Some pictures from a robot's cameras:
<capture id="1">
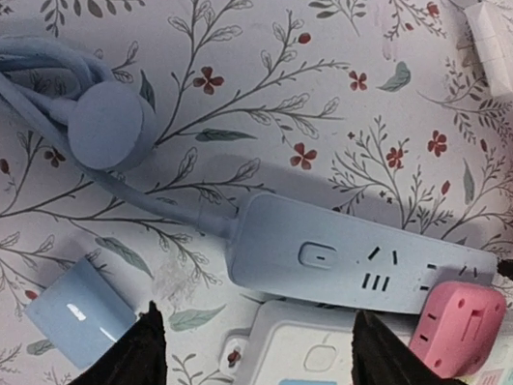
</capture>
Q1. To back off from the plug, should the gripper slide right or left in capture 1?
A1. left

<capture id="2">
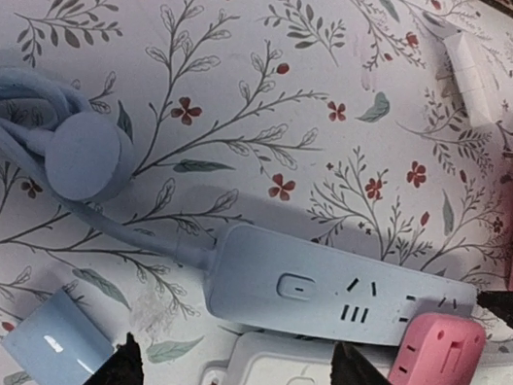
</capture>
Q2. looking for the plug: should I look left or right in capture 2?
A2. right

